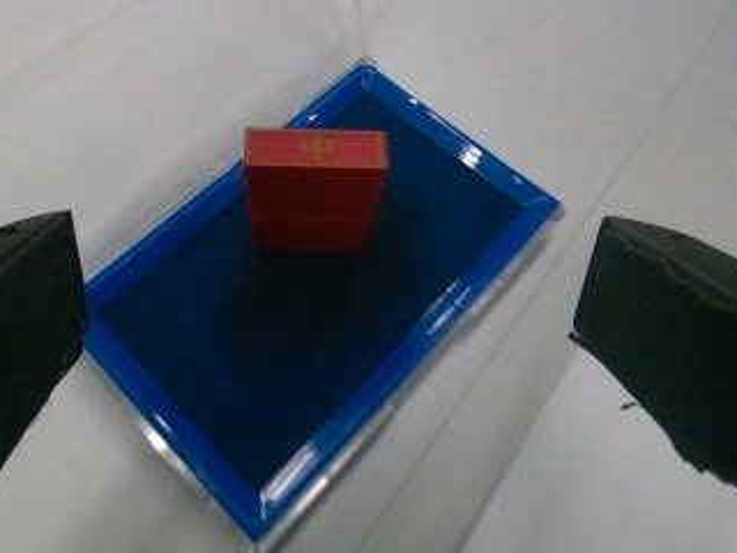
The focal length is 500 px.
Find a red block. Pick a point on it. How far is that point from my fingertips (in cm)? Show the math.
Where the fingertips would meet: pixel (319, 255), depth ~ 10.8 cm
Red block: pixel (316, 187), depth ~ 12.0 cm
Forward = object depth - fingertip depth = 12.0 - 10.8 = 1.2 cm
Right of the fingertips ~ 0.0 cm
Down from the fingertips ~ -1.7 cm
Straight-line distance = sqrt(forward**2 + right**2 + down**2) = sqrt(1.2**2 + 0.0**2 + (-1.7)**2) = 2.1 cm
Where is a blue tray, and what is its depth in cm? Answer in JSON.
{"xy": [155, 346], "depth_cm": 13.7}
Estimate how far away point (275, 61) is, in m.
0.20
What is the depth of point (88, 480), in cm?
13.7
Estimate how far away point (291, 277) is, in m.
0.15
